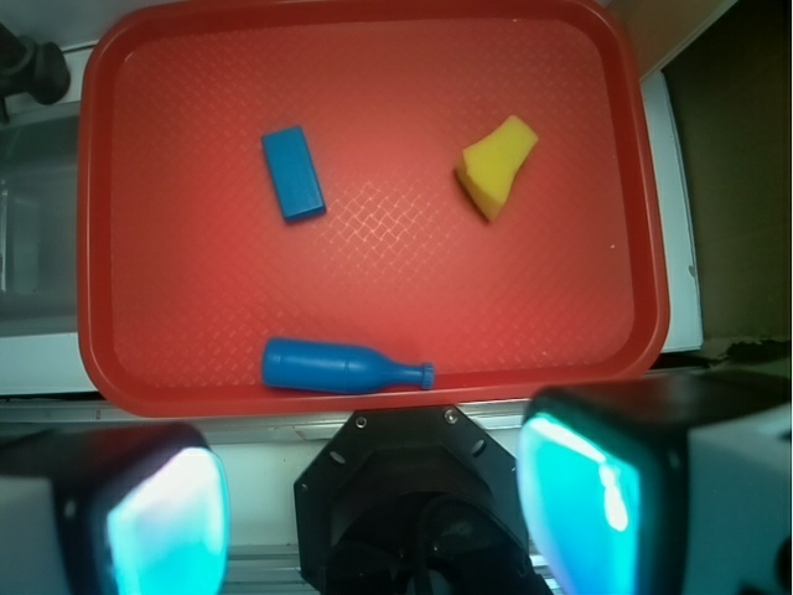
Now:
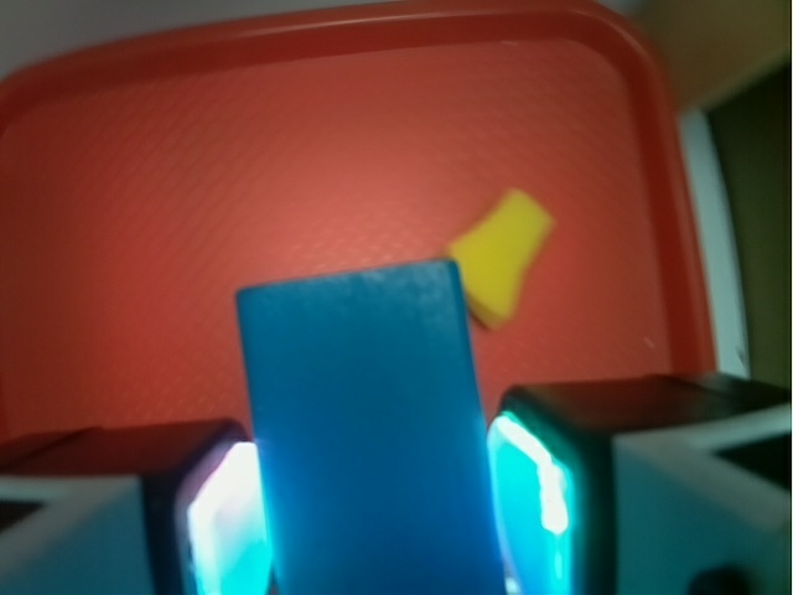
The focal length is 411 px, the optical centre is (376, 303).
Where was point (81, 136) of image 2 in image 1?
[194, 60]
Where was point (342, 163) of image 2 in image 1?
[388, 94]
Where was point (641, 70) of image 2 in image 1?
[614, 44]
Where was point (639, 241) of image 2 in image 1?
[607, 169]
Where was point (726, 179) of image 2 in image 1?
[678, 130]
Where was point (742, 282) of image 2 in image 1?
[689, 208]
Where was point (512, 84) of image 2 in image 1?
[517, 50]
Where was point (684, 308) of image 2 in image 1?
[638, 217]
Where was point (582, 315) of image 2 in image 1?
[560, 219]
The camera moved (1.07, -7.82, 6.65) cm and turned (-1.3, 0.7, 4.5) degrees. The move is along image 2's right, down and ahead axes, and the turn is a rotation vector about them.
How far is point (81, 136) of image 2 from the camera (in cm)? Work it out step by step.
Match in image 1: (194, 60)
Lens distortion: too large to triangulate
Depth ~ 20.1 cm
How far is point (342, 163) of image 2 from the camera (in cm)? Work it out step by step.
Match in image 1: (388, 94)
Lens distortion: small
Without the rotation = (388, 94) rotated by (1.3, -0.7, -4.5) degrees = (366, 82)
Disparity in y = 82 - 163 = -81 px
Pixels from centre = 82 - 303 = -221 px
Depth = (focal length * move down - pixels from centre * move ahead) / disparity = (411 * (-7.82) - (-221) * 6.65) / (-81) = (-3214.02 - (-1469.65)) / (-81) = -1744.37 / (-81) = 21.5 cm
